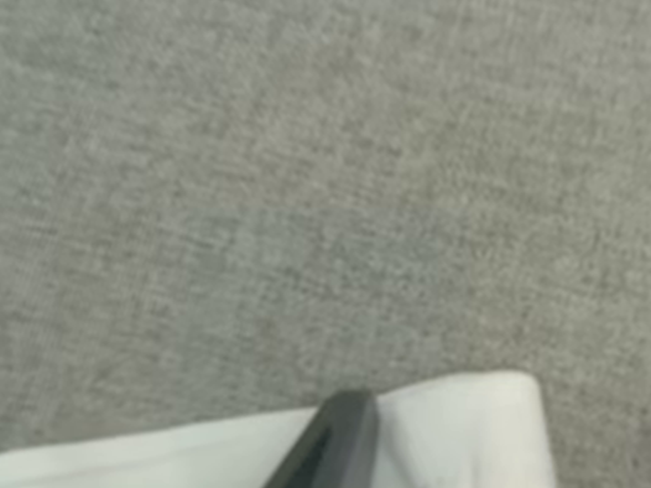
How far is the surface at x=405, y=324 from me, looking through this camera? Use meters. That's 0.097 m.
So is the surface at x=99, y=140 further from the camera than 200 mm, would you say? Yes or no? no
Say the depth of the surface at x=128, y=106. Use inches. Around 4.4 in.
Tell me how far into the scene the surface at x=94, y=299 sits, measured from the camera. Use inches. Looks like 4.1 in.
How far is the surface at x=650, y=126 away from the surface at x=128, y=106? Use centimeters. It's about 6.6 cm.
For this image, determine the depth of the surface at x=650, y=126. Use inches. It's about 4.2 in away.
